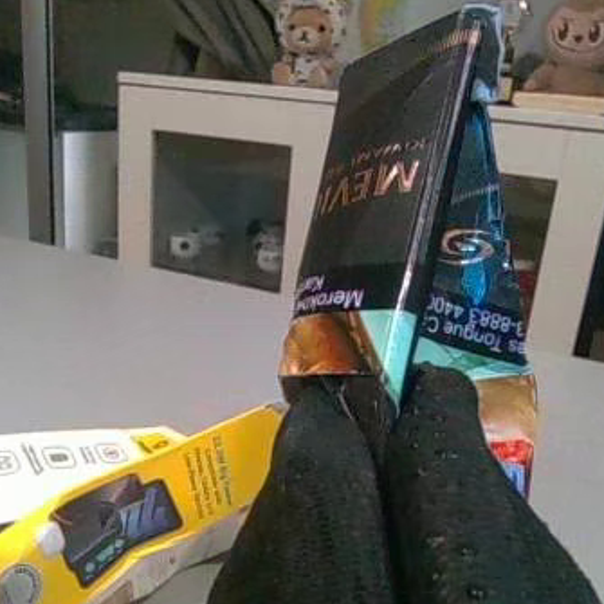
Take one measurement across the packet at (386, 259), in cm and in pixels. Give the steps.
Physical span ≈ 3.4 cm
Edges: (301, 267), (509, 248)
Apparent span = sqrt((509 - 301)^2 + (267 - 248)^2) = 209 px
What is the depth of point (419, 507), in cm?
6.9
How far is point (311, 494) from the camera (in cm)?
7.1
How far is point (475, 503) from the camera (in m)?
0.068
